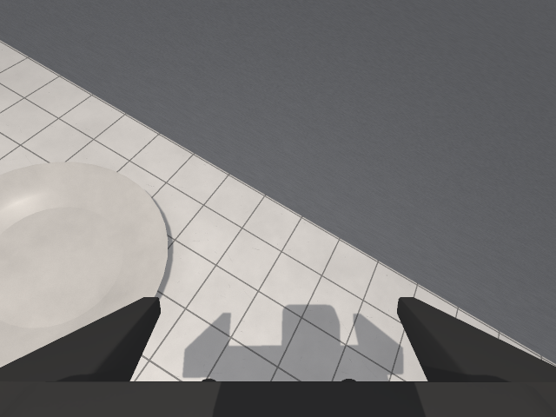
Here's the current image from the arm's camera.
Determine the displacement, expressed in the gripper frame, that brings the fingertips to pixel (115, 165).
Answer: 0.211 m left, 0.009 m up and 0.287 m forward
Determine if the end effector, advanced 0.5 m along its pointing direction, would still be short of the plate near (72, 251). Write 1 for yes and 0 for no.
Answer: 0
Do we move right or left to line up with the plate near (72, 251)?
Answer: left
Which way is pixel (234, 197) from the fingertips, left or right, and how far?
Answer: 0.059 m left
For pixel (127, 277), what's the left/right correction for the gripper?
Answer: 0.162 m left
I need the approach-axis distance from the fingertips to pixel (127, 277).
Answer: 0.182 m
